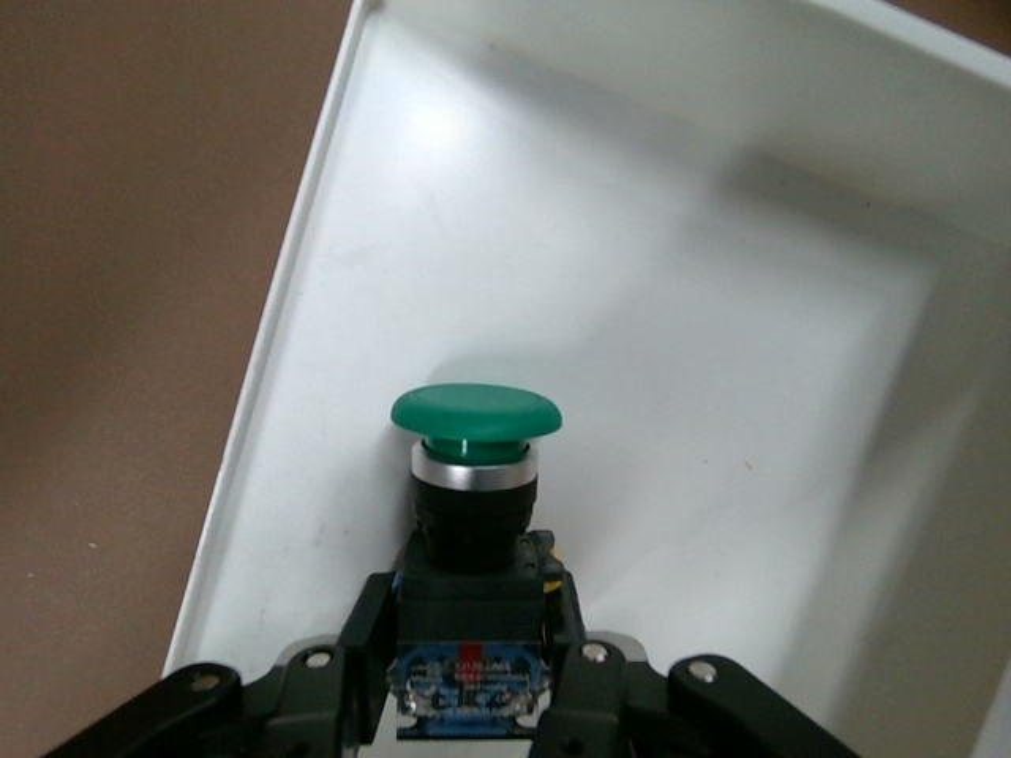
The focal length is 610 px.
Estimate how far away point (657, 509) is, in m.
0.19
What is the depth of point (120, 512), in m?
0.24
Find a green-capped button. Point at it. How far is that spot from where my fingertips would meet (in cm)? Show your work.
Where the fingertips would meet: pixel (468, 604), depth: about 16.4 cm
Green-capped button: pixel (476, 425), depth: about 12.5 cm
Ahead = object depth - fingertip depth = 12.5 - 16.4 = -3.9 cm
Right of the fingertips: about 0.4 cm
Down from the fingertips: about -5.1 cm
Straight-line distance = sqrt(ahead^2 + right^2 + down^2) = sqrt((-3.9)^2 + 0.4^2 + (-5.1)^2) = 6.4 cm
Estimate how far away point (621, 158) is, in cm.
17.5
